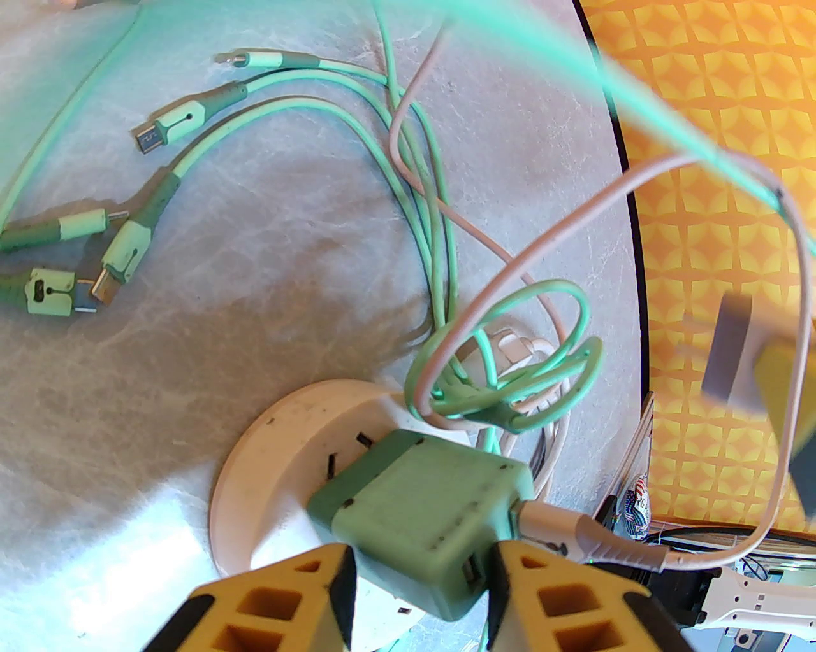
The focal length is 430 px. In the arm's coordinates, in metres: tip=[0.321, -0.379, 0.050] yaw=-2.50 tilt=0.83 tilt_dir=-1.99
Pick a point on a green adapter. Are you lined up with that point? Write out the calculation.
Green adapter: at (421, 503)
Going straight down, the gripper lands at: (381, 537)
Gap right in the picture: about 0.007 m
Gap up in the picture: about 0.009 m
Picture right, in the arm's axes = (cos(yaw), sin(yaw)) = (cos(-2.50), sin(-2.50)) = (-0.801, -0.598)
Picture up, in the arm's axes = (-sin(yaw), cos(yaw)) = (0.598, -0.801)
Move = gap right * picture right + gap up * picture up = 0.007 * (-0.801, -0.598) + 0.009 * (0.598, -0.801) = (0.000, -0.011) m
Target = tip + move = (0.321, -0.379) + (0.000, -0.011) = (0.321, -0.390) m
Length of the move = sqrt(0.000^2 + (-0.011)^2) = 0.011 m
Lined up (within 0.02 m)? 0.011 < 0.02, so yes
